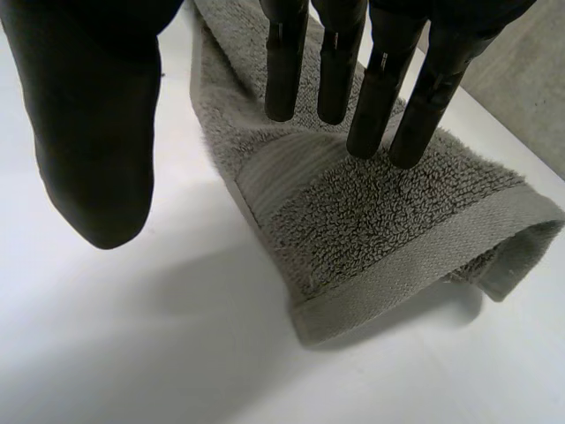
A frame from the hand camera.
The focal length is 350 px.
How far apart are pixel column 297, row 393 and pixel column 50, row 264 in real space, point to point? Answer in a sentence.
That's roughly 0.121 m.
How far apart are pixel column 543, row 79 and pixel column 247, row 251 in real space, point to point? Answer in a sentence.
That's roughly 0.644 m.
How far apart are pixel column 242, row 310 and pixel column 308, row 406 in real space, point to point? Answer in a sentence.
That's roughly 0.052 m.
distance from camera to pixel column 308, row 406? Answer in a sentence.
The depth is 0.153 m.
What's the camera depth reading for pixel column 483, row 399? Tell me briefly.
0.194 m, roughly.
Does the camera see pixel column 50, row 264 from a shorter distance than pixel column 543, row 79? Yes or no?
Yes
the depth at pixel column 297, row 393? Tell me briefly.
About 0.154 m from the camera.
